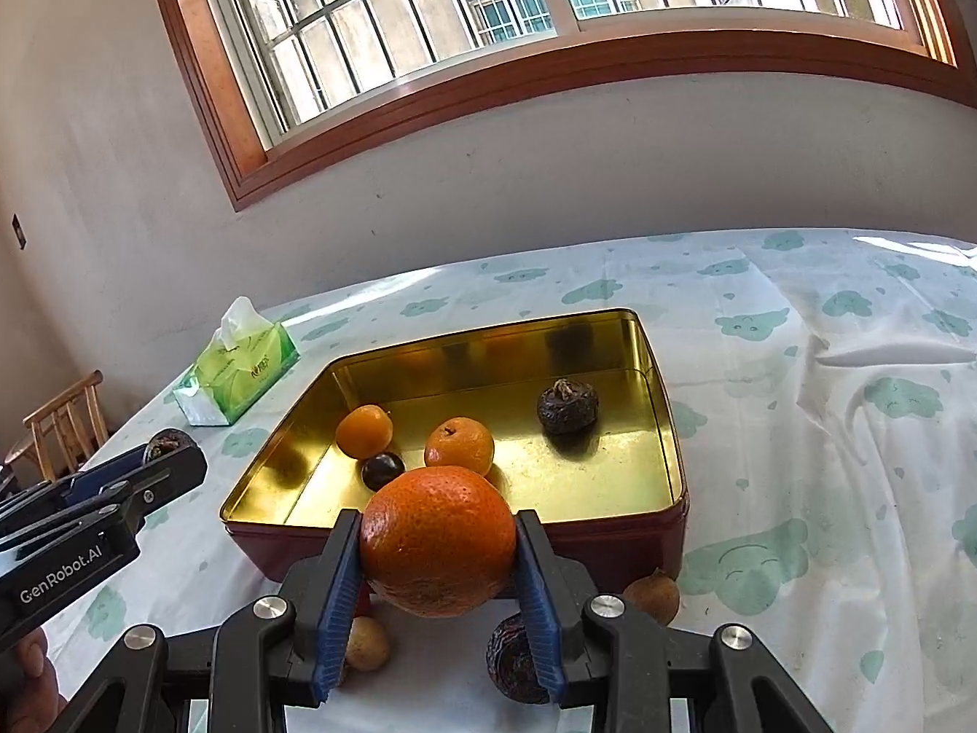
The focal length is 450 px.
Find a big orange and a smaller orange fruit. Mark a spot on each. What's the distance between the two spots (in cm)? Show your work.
Big orange: at (438, 538), depth: about 9.8 cm
Smaller orange fruit: at (462, 442), depth: about 24.4 cm
Offset across the image: about 1.7 cm
Depth offset = 24.4 - 9.8 = 14.6 cm
Straight-line distance = sqrt(offset across the image^2 + depth offset^2) = sqrt(1.7^2 + 14.6^2) = 14.7 cm
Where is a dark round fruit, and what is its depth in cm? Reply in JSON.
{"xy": [511, 663], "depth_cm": 14.2}
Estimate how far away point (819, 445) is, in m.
0.171
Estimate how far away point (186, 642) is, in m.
0.069
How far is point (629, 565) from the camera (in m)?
0.157
